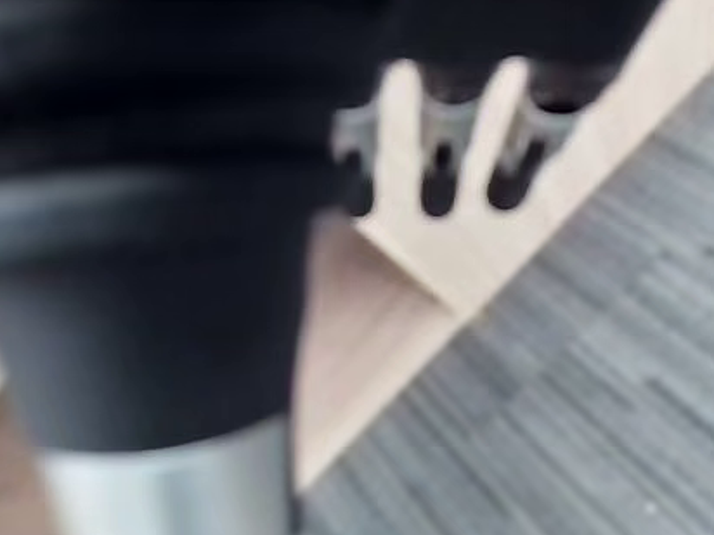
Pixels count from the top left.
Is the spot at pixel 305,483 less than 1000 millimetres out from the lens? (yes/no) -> Yes.
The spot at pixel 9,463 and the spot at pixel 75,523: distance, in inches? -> Roughly 21.0 inches.
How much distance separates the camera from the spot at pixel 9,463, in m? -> Roughly 0.481 metres.
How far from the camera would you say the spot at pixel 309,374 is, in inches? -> Roughly 28.3 inches.
